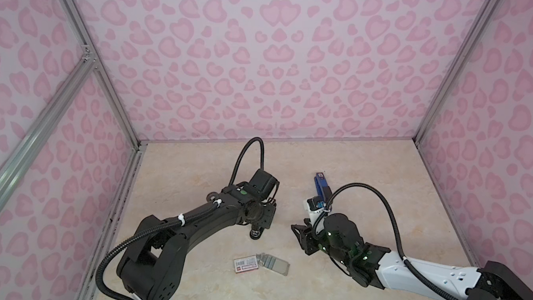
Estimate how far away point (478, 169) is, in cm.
95.9
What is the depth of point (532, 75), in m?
0.764
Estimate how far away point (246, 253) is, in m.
0.920
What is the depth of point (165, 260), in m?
0.472
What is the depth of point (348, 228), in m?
0.637
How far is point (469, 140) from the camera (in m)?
0.991
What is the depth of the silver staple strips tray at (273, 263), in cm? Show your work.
Actual size ≈ 10.7 cm
Edge pixels: (256, 257), (290, 269)
Apparent size = sqrt((290 - 256)^2 + (269 - 257)^2) = 36 px
Focal length ≈ 300 px
Distance = focal length * actual size / apparent size = 300 * 10.7 / 36 = 89.2 cm
